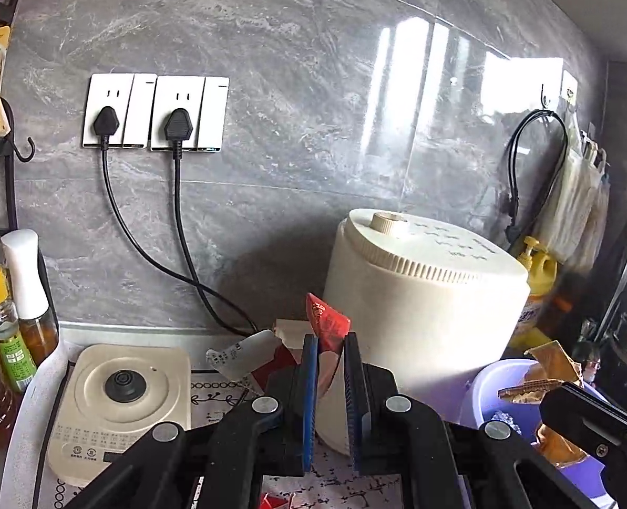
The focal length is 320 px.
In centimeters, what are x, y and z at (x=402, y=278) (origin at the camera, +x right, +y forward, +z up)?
(7.0, 24.5, -1.9)

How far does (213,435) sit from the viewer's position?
6.6cm

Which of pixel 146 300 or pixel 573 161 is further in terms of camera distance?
pixel 573 161

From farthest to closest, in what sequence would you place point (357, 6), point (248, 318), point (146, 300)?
point (248, 318), point (146, 300), point (357, 6)

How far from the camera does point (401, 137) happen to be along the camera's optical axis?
42.3cm

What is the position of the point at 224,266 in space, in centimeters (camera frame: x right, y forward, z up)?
(-11.9, 42.2, -1.6)

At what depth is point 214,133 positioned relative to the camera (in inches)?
13.50

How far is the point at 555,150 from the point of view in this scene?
516 mm

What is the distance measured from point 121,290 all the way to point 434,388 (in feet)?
1.327

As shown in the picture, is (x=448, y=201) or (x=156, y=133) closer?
(x=156, y=133)

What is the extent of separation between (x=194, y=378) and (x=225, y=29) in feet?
1.505

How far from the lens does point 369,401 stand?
0.265ft

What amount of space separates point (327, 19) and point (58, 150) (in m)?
0.373

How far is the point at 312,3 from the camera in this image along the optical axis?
317 millimetres

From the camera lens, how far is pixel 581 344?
1.622ft

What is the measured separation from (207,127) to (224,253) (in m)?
0.163

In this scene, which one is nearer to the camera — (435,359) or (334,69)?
(435,359)

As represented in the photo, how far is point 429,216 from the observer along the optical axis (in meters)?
0.487

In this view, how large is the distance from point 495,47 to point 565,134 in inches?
9.63

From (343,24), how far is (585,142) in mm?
564

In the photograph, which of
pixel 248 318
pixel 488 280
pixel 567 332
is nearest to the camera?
pixel 488 280

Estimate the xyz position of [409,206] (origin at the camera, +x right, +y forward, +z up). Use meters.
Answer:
(0.143, 0.469, 0.073)

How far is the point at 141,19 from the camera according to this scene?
26.6 centimetres
